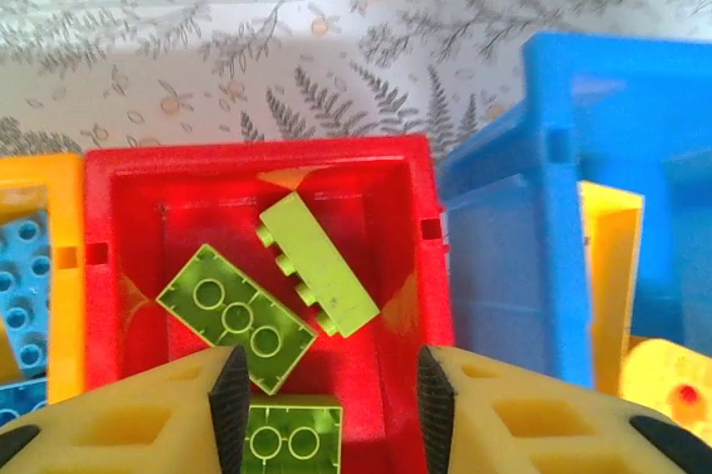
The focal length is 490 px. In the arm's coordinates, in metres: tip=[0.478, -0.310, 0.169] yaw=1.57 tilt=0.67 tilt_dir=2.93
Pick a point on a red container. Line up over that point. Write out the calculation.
Red container: at (257, 155)
Spot straight below the gripper: (287, 325)
Offset right in the picture ~ -0.015 m
Offset up in the picture ~ 0.060 m
Picture right, in the arm's axes = (cos(yaw), sin(yaw)) = (cos(1.57), sin(1.57)) = (0.001, 1.000)
Picture up, in the arm's axes = (-sin(yaw), cos(yaw)) = (-1.000, 0.001)
Move = offset right * picture right + offset up * picture up = -0.015 * (0.001, 1.000) + 0.060 * (-1.000, 0.001) = (-0.060, -0.015) m
Target = tip + move = (0.478, -0.310) + (-0.060, -0.015) = (0.418, -0.325) m
Length of the move = sqrt((-0.060)**2 + (-0.015)**2) = 0.062 m
Lined up to begin with (within 0.02 m)? 0.062 >= 0.02, so no
